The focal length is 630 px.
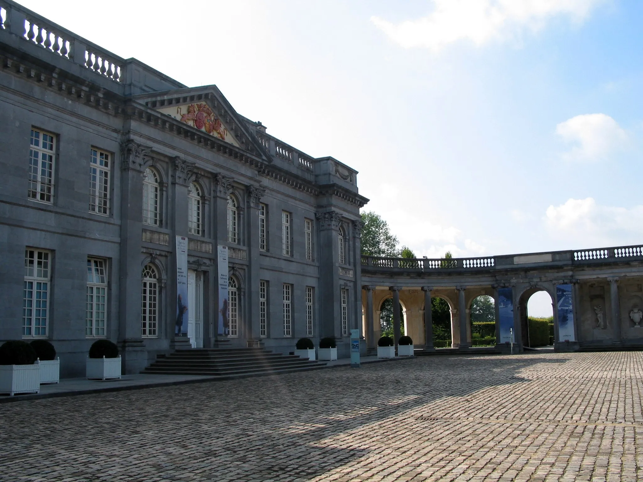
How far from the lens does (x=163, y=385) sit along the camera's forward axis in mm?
17859

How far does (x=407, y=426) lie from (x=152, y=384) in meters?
9.71

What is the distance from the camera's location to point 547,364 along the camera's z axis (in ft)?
88.9

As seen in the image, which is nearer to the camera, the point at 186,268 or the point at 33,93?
the point at 33,93

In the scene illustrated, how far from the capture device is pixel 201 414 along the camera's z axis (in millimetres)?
11852

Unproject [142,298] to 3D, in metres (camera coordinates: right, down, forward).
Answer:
(-6.50, 2.08, 22.89)

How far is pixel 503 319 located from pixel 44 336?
33275 mm

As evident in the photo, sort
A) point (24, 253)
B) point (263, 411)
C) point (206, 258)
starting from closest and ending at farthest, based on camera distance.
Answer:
point (263, 411)
point (24, 253)
point (206, 258)

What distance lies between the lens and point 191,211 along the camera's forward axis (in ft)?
86.0

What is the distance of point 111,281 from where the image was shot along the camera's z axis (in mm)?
21516

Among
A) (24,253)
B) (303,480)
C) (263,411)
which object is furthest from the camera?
(24,253)

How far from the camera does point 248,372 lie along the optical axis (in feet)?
72.9

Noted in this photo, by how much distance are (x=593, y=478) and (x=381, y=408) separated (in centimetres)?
617

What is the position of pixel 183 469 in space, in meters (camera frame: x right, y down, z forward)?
(-1.56, 2.59, 7.12)

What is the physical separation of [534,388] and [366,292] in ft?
95.1

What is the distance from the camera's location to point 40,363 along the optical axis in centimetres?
1717

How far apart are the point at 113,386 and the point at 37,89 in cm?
952

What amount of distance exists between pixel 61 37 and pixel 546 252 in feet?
116

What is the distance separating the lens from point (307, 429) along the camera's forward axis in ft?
32.2

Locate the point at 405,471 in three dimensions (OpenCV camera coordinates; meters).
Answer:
(0.91, 2.50, 6.82)

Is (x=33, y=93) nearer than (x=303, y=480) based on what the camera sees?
No

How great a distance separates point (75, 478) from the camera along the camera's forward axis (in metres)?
6.75

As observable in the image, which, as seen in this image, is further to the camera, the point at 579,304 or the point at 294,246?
the point at 579,304
